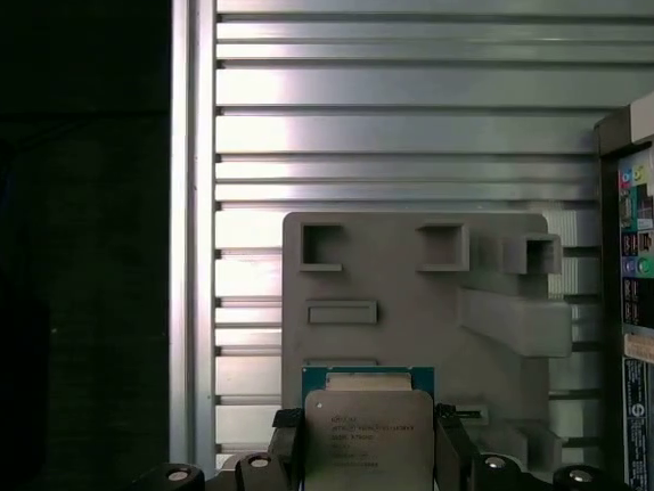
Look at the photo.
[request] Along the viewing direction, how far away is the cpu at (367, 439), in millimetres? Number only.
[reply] 146
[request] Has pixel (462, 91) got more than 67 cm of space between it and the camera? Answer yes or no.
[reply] no
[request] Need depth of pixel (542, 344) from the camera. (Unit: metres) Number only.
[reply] 0.225
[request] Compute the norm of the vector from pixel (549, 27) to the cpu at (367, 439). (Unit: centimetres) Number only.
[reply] 38.7
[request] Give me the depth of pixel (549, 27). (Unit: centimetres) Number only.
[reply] 38.1
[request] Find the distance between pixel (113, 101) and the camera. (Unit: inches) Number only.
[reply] 48.3
